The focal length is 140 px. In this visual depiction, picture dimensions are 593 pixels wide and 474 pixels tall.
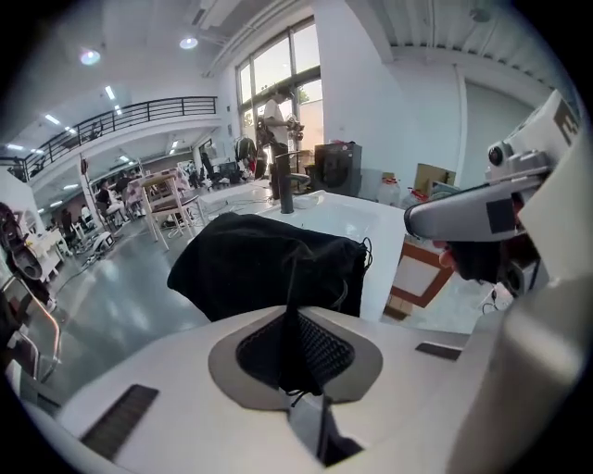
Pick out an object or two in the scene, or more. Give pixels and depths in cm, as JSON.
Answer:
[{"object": "bag", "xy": [251, 264], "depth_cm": 14.3}]

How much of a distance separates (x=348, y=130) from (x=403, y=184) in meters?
1.33

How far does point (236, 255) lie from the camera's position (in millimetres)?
147

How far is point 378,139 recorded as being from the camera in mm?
1814

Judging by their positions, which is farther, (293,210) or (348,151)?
(348,151)

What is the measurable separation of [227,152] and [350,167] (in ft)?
16.53

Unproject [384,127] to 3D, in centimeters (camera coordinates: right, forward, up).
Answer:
(144.4, 166.3, 176.0)

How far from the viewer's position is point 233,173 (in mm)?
4629

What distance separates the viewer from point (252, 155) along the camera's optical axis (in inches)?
150.57

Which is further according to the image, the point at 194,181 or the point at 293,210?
the point at 194,181

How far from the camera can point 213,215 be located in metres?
1.84

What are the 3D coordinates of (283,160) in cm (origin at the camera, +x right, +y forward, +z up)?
(-2.8, 36.9, 21.8)

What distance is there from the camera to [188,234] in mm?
1397

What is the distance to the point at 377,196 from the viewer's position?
5.420 feet

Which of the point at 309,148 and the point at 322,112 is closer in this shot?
the point at 322,112

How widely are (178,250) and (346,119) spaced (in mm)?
3146

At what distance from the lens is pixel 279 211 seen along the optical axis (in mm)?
458

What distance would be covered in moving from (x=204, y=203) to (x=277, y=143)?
191.3cm
